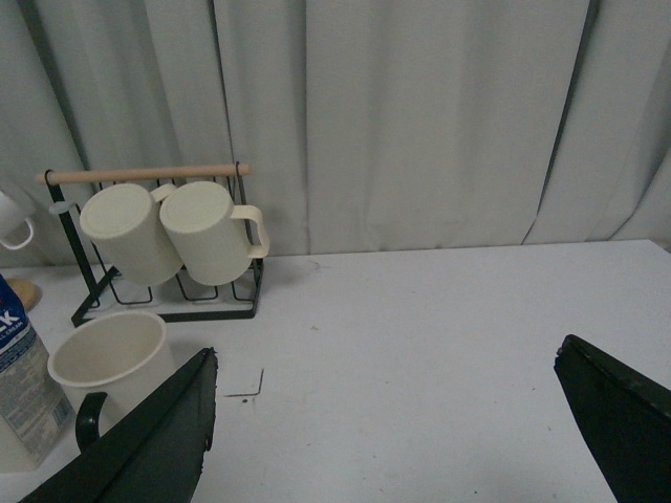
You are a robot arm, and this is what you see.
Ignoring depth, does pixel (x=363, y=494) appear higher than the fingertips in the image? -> no
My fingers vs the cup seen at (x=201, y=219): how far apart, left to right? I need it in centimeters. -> 14.6cm to the left
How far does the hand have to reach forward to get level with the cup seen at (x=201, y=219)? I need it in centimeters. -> 31.1cm
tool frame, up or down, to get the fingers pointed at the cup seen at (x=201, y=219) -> down
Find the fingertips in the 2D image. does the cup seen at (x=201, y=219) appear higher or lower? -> higher
